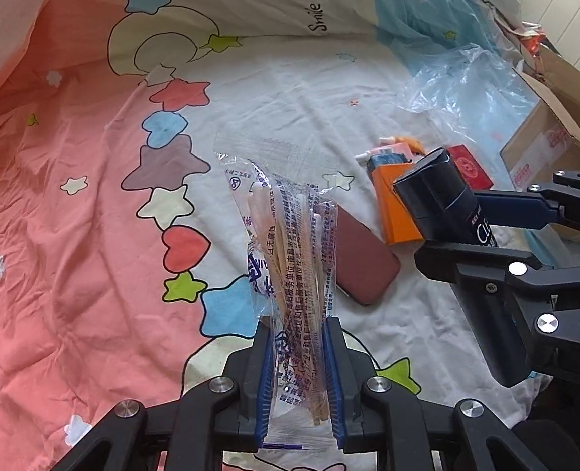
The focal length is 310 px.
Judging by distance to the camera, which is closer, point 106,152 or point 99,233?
point 99,233

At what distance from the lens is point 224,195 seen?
30.2 centimetres

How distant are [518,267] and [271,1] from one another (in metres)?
0.50

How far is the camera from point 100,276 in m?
0.24

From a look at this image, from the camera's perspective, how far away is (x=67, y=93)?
13.06 inches

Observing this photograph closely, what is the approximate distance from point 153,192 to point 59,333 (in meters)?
0.17

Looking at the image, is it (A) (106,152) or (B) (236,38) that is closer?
(A) (106,152)

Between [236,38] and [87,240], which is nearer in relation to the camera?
[87,240]

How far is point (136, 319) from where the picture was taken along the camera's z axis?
9.27 inches

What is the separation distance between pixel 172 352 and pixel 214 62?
1.306ft

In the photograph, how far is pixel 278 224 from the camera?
109mm

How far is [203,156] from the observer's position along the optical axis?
1.057 feet

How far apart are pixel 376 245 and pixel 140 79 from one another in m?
0.39

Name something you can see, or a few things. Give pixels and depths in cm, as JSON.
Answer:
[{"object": "maroon case", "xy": [362, 256], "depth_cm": 27.7}, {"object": "bottle", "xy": [450, 206], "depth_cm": 11.4}, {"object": "star-patterned sheet", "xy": [58, 206], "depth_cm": 25.5}]

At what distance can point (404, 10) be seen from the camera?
450 millimetres

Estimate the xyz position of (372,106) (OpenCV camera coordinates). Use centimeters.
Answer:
(11.5, -18.2, 39.7)

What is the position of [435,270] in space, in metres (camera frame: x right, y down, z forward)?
(0.063, 0.015, 0.123)

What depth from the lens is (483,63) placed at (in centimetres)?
48.1
